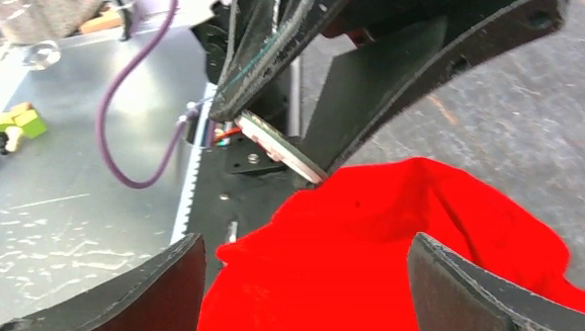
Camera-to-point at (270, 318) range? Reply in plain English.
Depth: 34.9 centimeters.
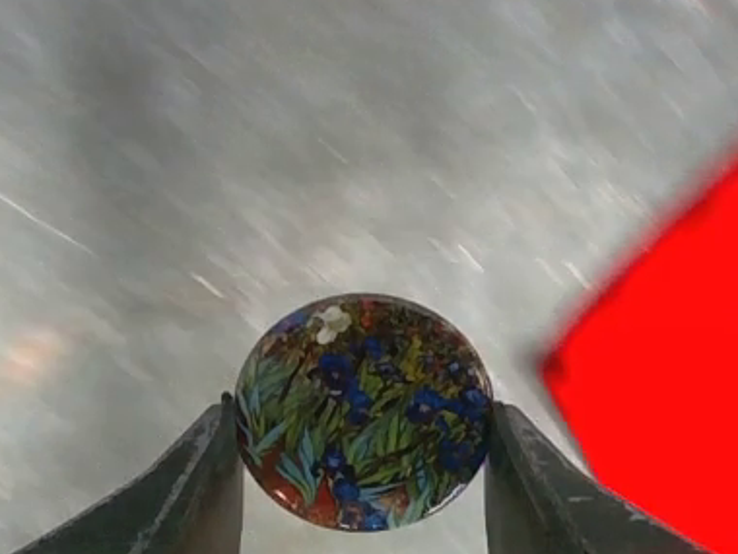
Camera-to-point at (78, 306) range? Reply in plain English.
Depth: 22.5 centimeters.
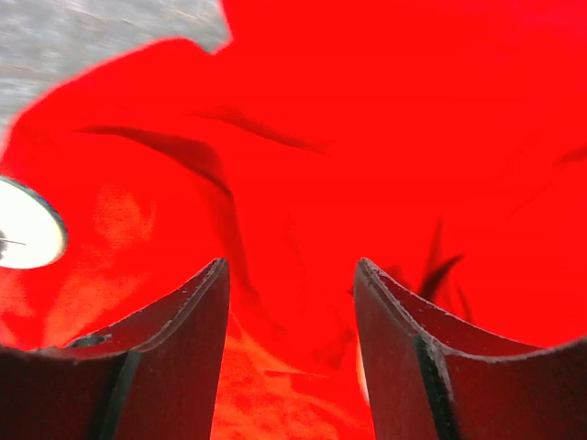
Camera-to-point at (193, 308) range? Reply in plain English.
Depth: 9.4 centimeters.
